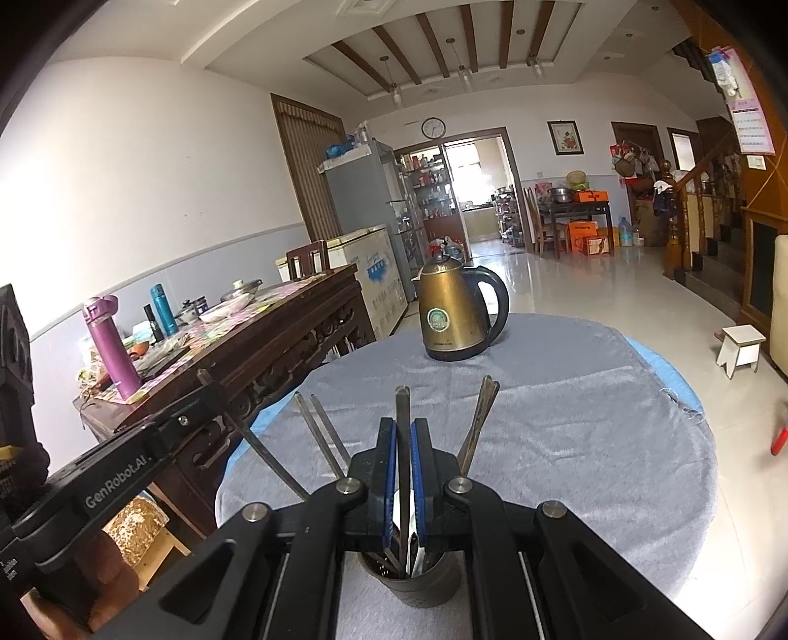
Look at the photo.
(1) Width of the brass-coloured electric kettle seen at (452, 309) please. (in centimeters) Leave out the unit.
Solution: 19.5
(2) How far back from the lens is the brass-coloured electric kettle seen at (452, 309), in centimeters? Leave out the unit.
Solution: 62.0
